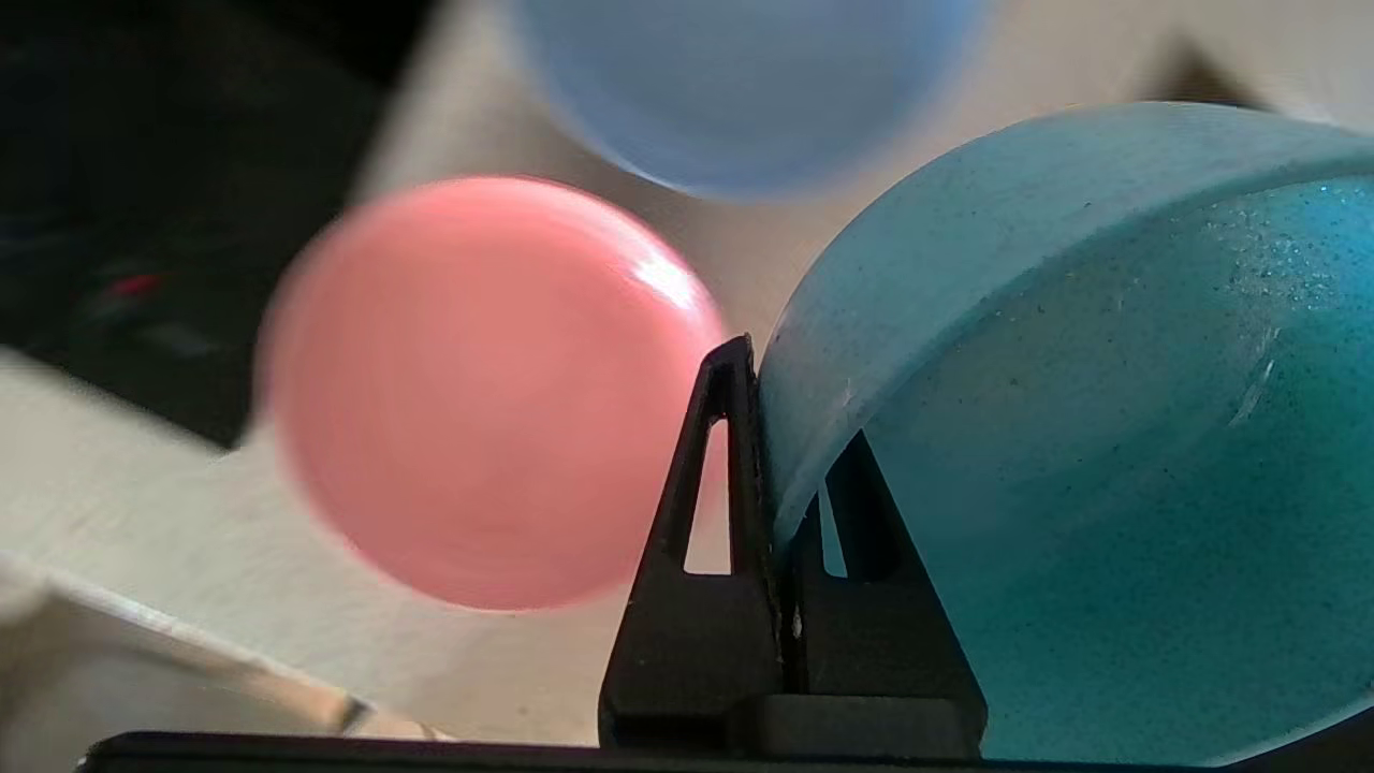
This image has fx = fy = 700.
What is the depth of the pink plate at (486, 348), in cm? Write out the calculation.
Actual span ≈ 19.7 cm
Edges: (399, 580), (549, 182)
Apparent span = √((549 - 399)² + (580 - 182)²) = 425 px
Distance from the camera = focal length × actual span / apparent span = 700 × 19.7 / 425 = 32.4 cm
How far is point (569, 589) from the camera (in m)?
0.34
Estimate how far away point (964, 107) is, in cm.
33.6
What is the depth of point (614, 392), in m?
0.33
